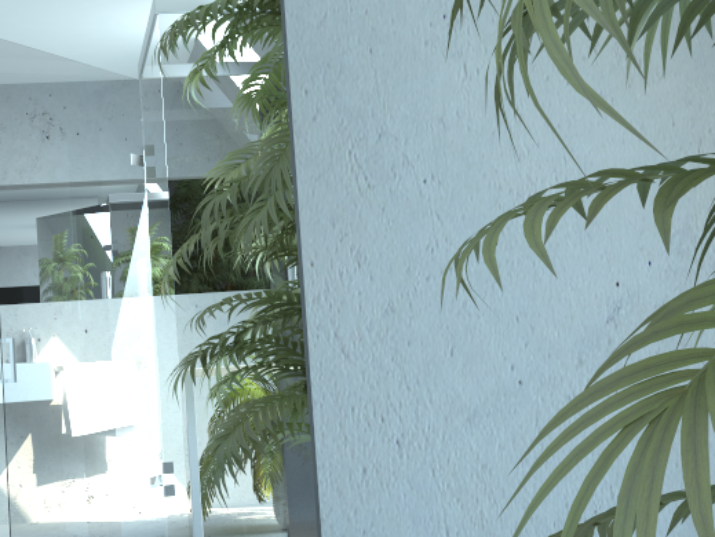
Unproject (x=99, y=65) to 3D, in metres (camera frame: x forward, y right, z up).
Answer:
(1.77, -0.38, 0.30)

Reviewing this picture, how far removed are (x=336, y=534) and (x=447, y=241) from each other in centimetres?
46

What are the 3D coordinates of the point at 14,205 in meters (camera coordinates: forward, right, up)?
(1.73, -0.50, 0.09)

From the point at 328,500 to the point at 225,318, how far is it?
303 mm

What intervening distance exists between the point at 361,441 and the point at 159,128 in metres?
0.55

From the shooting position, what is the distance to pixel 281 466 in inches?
70.6

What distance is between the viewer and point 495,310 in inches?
73.5

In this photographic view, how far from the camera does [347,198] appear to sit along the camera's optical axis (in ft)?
5.99

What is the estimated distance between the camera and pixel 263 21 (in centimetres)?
183

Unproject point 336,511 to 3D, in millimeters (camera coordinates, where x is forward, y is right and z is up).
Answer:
(1790, -31, -353)

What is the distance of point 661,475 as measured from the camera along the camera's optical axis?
578mm

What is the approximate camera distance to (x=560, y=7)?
1.04 metres

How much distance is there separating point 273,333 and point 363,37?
466 mm

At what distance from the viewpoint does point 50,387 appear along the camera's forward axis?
5.65 ft

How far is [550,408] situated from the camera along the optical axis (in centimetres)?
187

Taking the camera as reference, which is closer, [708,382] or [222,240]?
[708,382]

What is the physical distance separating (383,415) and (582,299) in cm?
35

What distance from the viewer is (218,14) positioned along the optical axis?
1815 millimetres

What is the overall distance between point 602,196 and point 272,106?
1.08m

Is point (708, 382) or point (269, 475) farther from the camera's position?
point (269, 475)
